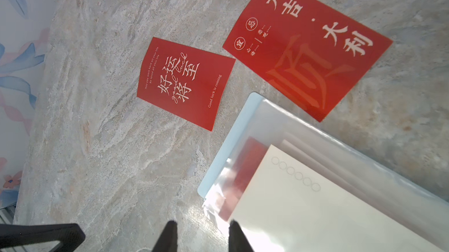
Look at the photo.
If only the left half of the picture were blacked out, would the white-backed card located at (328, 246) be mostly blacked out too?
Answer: no
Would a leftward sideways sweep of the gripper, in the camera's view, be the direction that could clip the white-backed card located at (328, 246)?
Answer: no
